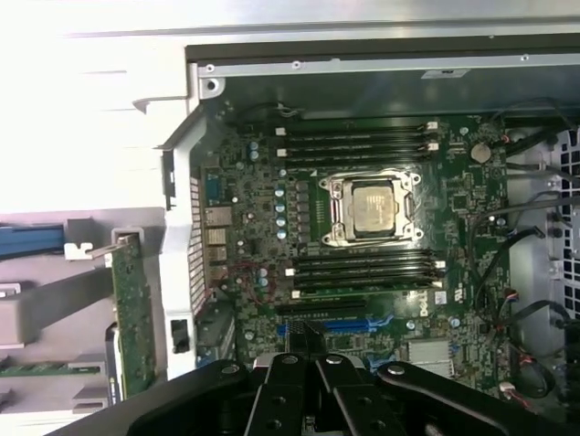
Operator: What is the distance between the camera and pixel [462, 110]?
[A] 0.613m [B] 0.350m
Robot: B
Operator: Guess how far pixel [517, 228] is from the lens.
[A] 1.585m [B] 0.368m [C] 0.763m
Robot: B
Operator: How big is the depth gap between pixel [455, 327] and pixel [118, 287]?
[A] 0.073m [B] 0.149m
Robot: A
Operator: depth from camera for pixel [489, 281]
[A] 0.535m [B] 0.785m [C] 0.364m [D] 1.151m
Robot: C
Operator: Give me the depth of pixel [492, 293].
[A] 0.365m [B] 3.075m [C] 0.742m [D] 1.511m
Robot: A
